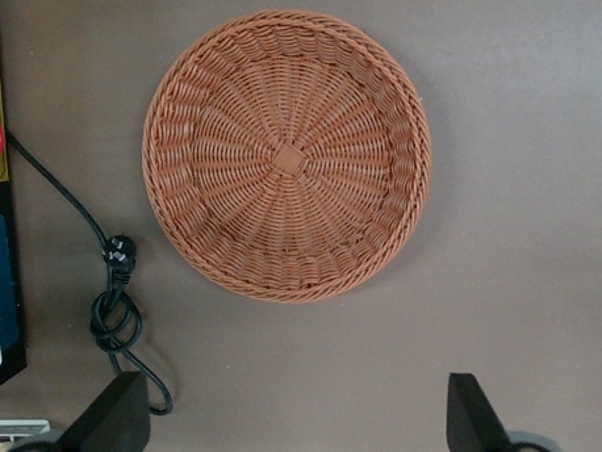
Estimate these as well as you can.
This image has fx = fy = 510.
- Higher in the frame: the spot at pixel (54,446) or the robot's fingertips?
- In the frame, the robot's fingertips appear higher than the spot at pixel (54,446).
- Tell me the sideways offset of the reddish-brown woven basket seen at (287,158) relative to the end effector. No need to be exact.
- Approximately 0.04 metres to the left.
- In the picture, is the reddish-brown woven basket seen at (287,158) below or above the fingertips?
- The reddish-brown woven basket seen at (287,158) appears above the fingertips in the picture.
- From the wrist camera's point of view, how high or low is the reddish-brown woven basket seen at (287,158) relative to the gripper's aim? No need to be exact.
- Should be 0.05 metres up.
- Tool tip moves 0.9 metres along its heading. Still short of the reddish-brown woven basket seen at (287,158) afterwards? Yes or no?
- no
